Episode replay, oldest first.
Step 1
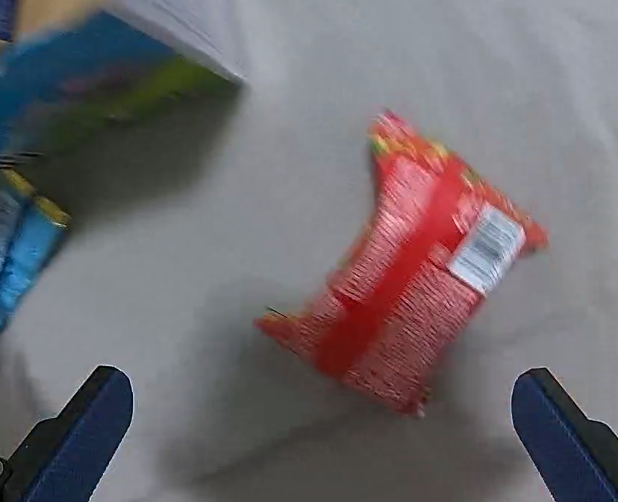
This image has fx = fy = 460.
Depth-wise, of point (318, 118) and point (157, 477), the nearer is point (318, 118).
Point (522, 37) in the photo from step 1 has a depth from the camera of 11.9 cm.
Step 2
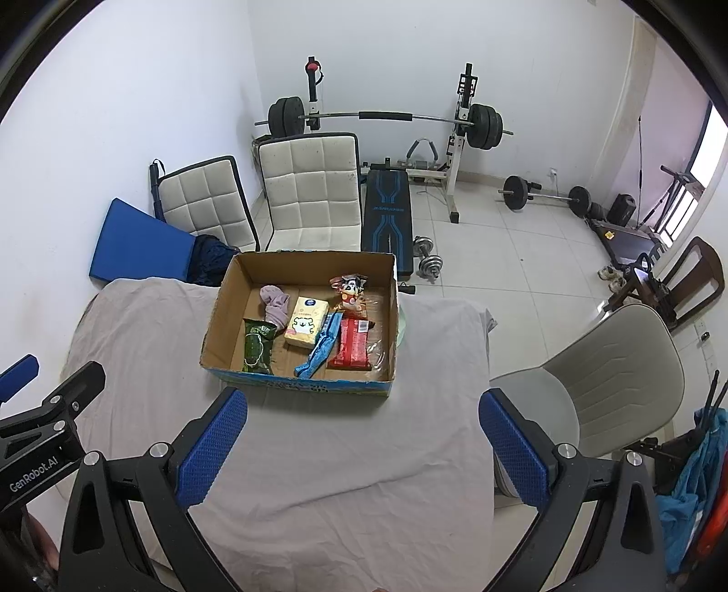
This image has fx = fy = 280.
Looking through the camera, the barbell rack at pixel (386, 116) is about 147.8 cm away.
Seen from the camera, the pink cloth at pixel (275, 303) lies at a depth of 54.9 cm.
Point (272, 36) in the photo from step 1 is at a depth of 13.6 cm.
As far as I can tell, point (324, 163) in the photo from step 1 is 13.6 cm from the camera.
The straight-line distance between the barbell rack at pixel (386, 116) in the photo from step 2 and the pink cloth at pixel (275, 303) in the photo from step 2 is 156.3 cm.
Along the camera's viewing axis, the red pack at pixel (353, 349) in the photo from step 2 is 51.1 cm out.
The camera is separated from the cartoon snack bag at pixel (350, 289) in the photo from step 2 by 55.1 cm.
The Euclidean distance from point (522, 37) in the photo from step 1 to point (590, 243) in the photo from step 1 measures 6.7 cm.
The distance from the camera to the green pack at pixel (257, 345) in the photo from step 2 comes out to 49.6 cm.
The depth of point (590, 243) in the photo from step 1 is 12.1 cm.
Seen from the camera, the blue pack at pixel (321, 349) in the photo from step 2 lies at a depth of 51.9 cm.
